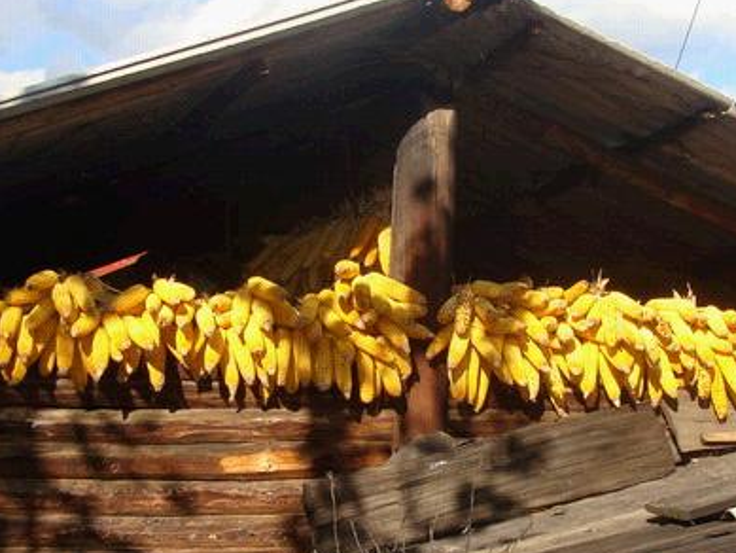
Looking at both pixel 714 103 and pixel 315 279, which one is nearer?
pixel 714 103

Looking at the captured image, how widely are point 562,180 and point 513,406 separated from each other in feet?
5.07

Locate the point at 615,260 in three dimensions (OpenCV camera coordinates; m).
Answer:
(1.50, -0.10, 8.82)

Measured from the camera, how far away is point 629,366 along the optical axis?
6975 millimetres

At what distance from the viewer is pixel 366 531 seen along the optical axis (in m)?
6.27

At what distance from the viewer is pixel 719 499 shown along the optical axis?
229 inches

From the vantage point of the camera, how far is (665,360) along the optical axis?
6.99 metres

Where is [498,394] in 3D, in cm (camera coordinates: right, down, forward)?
(64, 58, 710)

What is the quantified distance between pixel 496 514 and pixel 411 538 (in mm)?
405

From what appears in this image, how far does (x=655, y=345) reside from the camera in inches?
273

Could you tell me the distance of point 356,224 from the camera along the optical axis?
7.73m

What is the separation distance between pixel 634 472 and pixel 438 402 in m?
0.98

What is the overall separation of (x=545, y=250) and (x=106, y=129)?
10.5 feet

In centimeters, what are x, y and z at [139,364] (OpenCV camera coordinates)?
(-101, 39, 646)

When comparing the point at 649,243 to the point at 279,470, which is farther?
the point at 649,243

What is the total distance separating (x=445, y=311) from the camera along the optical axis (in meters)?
6.72

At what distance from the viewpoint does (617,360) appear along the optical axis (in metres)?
6.94

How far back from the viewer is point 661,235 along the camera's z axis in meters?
8.43

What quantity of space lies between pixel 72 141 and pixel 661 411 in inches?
120

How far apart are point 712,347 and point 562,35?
1801mm

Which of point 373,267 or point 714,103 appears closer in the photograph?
point 714,103
